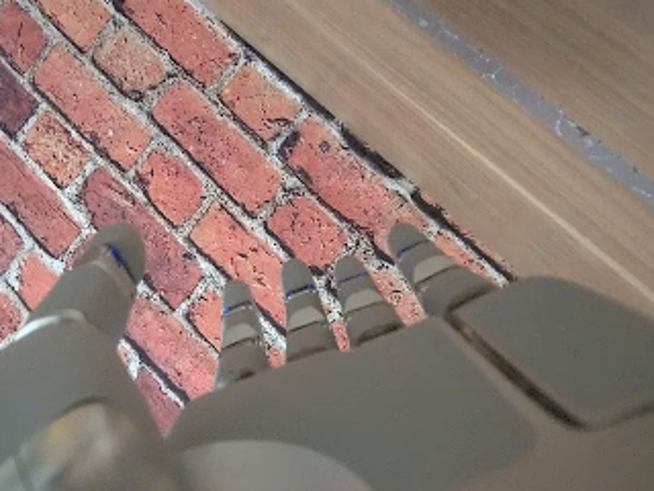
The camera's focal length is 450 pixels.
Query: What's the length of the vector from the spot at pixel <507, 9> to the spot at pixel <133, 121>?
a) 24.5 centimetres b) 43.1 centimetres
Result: b
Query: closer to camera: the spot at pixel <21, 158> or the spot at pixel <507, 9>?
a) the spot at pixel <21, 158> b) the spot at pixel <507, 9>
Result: b
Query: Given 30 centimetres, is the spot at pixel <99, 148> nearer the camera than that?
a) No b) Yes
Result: a
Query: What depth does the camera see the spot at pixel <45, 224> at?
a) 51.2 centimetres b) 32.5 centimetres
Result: a
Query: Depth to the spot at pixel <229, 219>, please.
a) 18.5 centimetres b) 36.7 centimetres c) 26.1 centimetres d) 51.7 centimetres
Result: d
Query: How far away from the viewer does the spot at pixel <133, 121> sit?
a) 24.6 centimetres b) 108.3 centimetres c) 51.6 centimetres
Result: c
